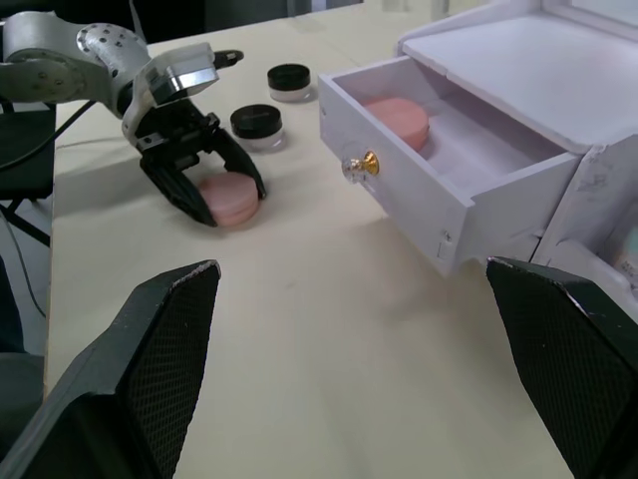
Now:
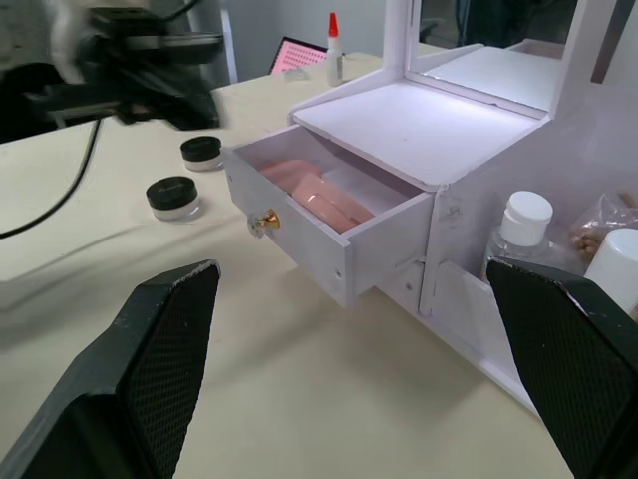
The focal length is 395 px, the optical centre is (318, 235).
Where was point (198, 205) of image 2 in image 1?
[281, 138]
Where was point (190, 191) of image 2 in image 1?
[275, 121]
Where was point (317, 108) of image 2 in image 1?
[432, 38]
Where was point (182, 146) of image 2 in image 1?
[270, 72]
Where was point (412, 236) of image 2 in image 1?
[538, 204]
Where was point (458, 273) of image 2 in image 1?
[584, 256]
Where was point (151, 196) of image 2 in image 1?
[234, 122]
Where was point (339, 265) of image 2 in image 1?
[450, 228]
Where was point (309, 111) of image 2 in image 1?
[422, 41]
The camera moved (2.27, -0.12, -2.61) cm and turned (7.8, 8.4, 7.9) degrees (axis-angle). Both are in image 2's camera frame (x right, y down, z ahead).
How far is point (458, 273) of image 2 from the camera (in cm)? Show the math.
Same point in image 1: (584, 256)
Lens distortion: small
Without the rotation = (584, 256) rotated by (-7.8, -8.4, -7.9) degrees = (513, 276)
Shift in x = 513 - 458 = 55 px
Pixels from centre = 513 - 318 = 195 px
Depth = (focal length * move right - pixels from centre * move ahead) / shift = (395 * 2.27 - 195 * (-2.61)) / 55 = (896.65 - (-508.95)) / 55 = 1405.6 / 55 = 25.6 cm
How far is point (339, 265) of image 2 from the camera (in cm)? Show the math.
Same point in image 1: (450, 228)
Lens distortion: small
Without the rotation = (450, 228) rotated by (-7.8, -8.4, -7.9) degrees = (390, 268)
Shift in x = 390 - 339 = 51 px
Pixels from centre = 390 - 318 = 72 px
Depth = (focal length * move right - pixels from centre * move ahead) / shift = (395 * 2.27 - 72 * (-2.61)) / 51 = (896.65 - (-187.92)) / 51 = 1084.57 / 51 = 21.3 cm
